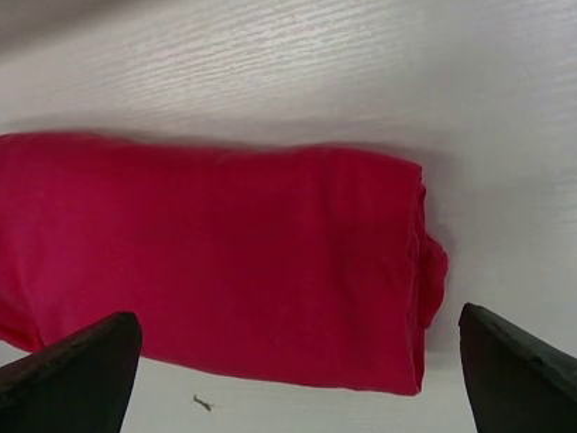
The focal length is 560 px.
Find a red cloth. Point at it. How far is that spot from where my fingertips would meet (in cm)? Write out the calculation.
Where the fingertips would meet: pixel (297, 321), depth ≈ 14.9 cm
Red cloth: pixel (288, 265), depth ≈ 22.0 cm
Forward = object depth - fingertip depth = 22.0 - 14.9 = 7.1 cm
Right of the fingertips ≈ -0.6 cm
Down from the fingertips ≈ -1.3 cm
Total distance = sqrt(forward^2 + right^2 + down^2) = sqrt(7.1^2 + (-0.6)^2 + (-1.3)^2) = 7.2 cm
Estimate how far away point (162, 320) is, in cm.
24.3
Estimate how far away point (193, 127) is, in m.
0.254
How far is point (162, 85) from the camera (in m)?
0.251
